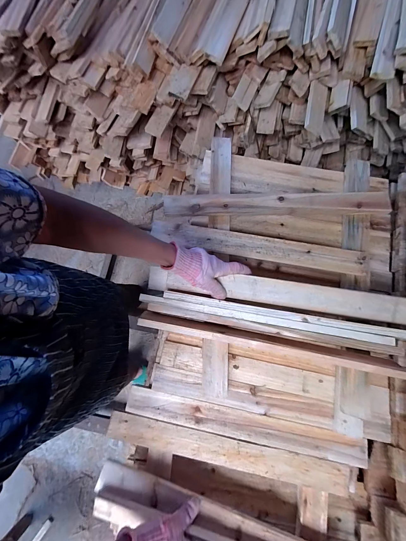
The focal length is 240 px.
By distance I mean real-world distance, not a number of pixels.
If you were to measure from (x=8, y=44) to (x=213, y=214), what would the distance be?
2.419 ft

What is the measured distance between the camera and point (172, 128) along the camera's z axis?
87.9 cm

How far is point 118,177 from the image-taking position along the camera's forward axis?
115.2 centimetres

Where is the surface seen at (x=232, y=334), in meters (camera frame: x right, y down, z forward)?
(0.058, 0.129, 0.488)

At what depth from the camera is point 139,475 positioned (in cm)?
49.2

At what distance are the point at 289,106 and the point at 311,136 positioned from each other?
0.12 meters

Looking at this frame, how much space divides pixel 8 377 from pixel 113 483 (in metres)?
0.40

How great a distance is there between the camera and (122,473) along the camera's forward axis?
1.607 feet

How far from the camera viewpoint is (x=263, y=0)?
0.64m

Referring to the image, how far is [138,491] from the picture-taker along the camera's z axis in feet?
1.56

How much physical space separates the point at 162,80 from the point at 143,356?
110.2 centimetres

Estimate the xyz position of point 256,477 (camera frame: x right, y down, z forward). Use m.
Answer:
(0.116, 0.451, 0.531)

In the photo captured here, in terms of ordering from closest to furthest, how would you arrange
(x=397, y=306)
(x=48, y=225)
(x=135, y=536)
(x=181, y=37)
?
(x=48, y=225), (x=135, y=536), (x=397, y=306), (x=181, y=37)

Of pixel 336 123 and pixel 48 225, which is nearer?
pixel 48 225

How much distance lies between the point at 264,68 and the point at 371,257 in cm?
59.3

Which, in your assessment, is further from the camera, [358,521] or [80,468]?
[80,468]

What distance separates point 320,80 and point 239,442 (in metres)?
0.93

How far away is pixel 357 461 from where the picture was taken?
0.48 metres

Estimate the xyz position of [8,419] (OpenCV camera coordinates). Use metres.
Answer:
(-0.186, 0.143, 0.234)

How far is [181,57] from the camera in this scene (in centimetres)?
66.7

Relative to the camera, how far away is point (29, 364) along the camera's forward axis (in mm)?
254

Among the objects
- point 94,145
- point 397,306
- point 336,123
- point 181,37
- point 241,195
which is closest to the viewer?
point 397,306

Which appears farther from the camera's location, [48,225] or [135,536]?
[135,536]
